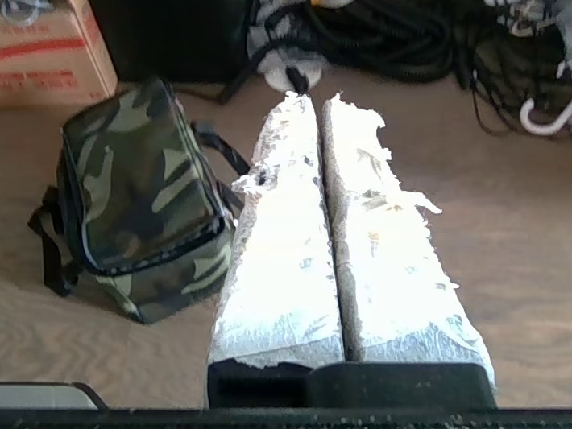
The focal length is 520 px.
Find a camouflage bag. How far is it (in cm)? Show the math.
Position in the image: (138, 197)
Edges: (110, 294), (177, 101)
Apparent size = √((177 − 110)² + (294 − 101)²) = 204 px
True size ≈ 30.4 cm
Depth = focal length × true size ÷ apparent size = 520 × 30.4 ÷ 204 = 77.5 cm
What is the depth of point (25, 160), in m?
0.995
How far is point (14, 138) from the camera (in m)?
1.034
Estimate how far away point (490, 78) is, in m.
1.019
